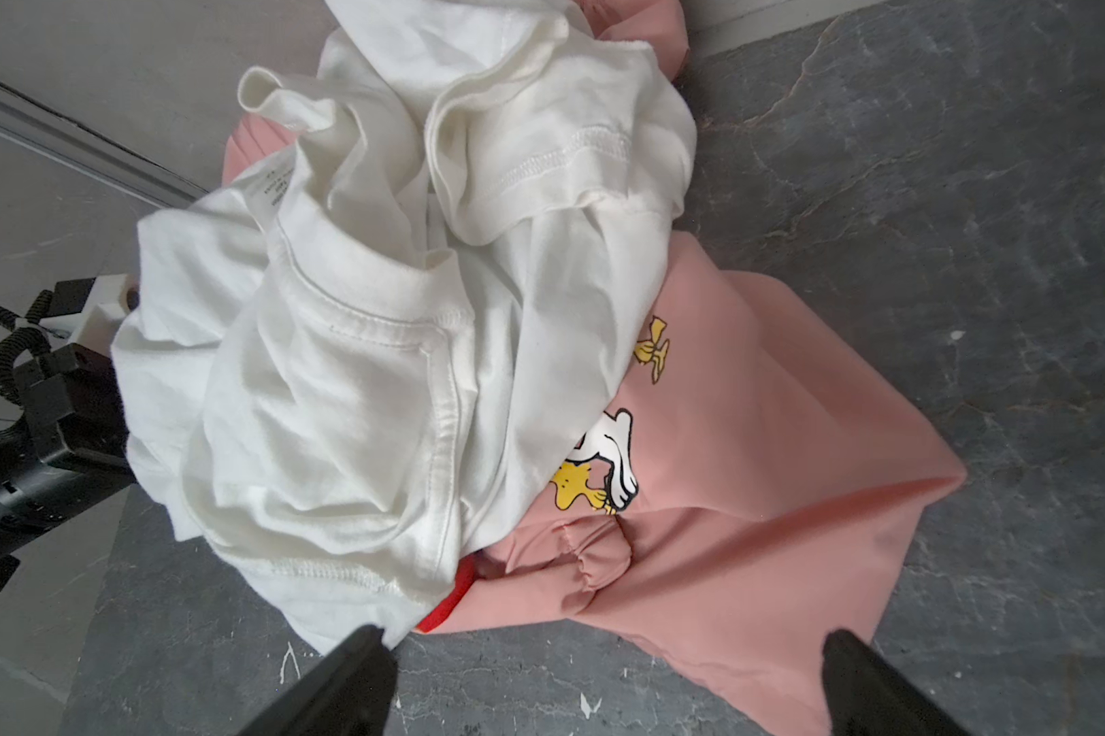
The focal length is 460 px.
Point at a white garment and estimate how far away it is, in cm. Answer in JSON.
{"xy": [377, 340], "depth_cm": 15.9}
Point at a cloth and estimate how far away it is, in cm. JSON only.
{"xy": [785, 462], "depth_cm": 14.5}
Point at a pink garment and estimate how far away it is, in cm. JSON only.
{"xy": [631, 11], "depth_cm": 23.8}
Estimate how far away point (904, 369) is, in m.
0.185
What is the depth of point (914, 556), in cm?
17.1
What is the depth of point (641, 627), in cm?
18.9
